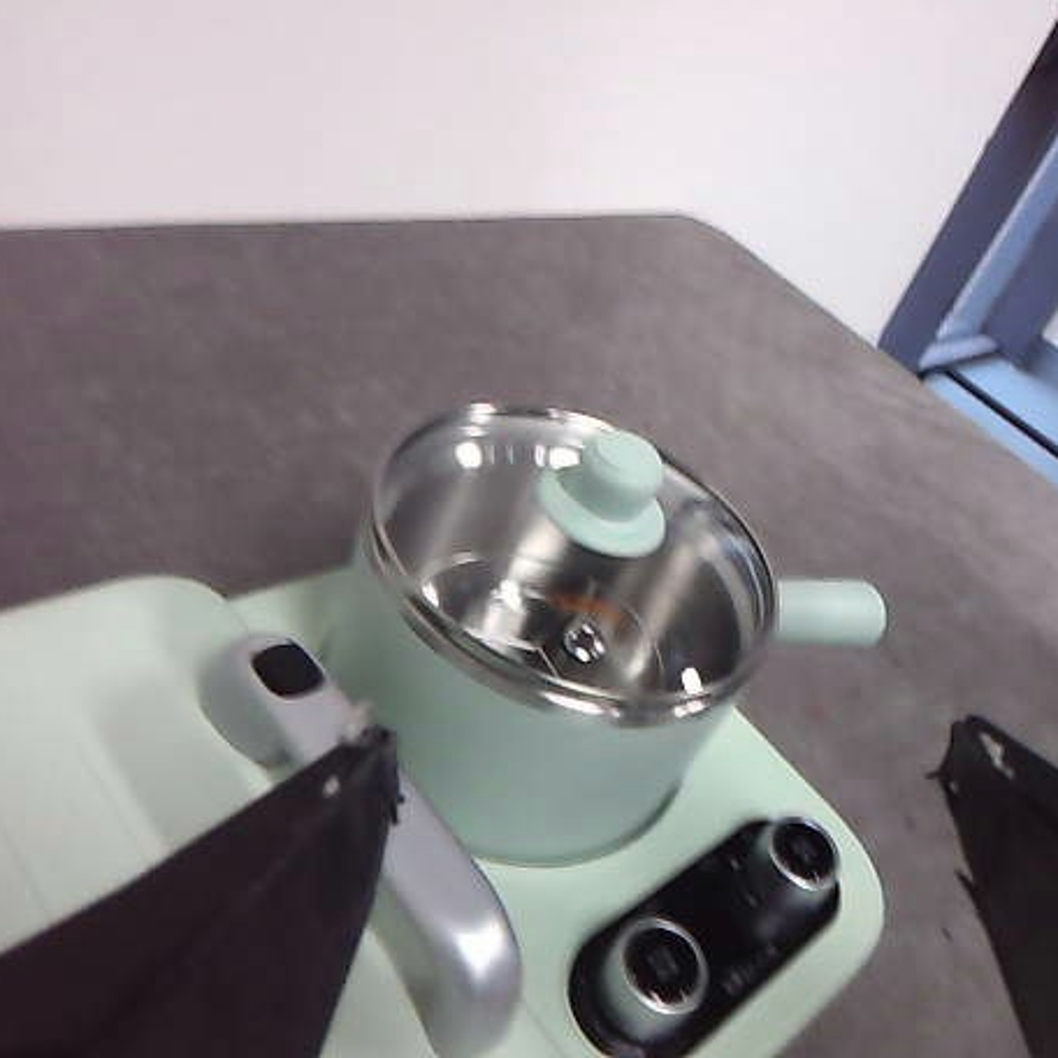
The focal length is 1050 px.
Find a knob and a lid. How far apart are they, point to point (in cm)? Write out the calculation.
Knob: at (653, 975), depth ≈ 34.9 cm
Lid: at (546, 546), depth ≈ 38.0 cm
Offset in the image plane ≈ 14.6 cm
Depth offset = 38.0 - 34.9 = 3.1 cm
Total distance = sqrt(offset in the image plane^2 + depth offset^2) = sqrt(14.6^2 + 3.1^2) = 14.9 cm
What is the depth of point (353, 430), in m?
0.625
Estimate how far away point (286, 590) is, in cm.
43.7
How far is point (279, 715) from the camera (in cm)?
31.4
